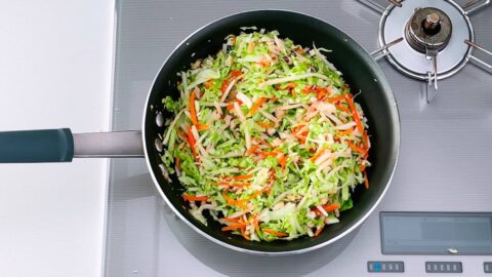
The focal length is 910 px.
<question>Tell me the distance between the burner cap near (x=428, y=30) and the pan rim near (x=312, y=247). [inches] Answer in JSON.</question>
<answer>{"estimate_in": 10.6}</answer>
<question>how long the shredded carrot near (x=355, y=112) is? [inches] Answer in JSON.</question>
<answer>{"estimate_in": 1.7}</answer>
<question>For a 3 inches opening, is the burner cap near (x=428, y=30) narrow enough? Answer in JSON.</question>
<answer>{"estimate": true}</answer>
